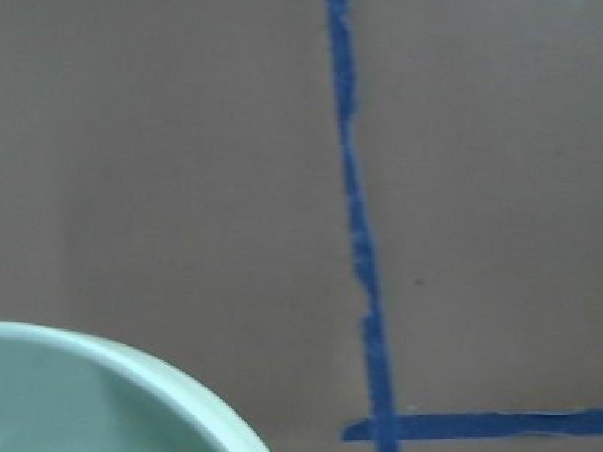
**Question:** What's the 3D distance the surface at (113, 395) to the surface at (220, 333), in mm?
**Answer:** About 120 mm

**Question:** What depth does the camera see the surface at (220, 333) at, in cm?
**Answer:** About 30.9 cm

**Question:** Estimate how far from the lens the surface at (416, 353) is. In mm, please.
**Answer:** About 280 mm

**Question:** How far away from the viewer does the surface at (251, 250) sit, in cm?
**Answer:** About 30.8 cm

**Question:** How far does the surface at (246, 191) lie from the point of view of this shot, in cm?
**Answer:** About 31.2 cm

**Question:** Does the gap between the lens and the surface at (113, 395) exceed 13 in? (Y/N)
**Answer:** N

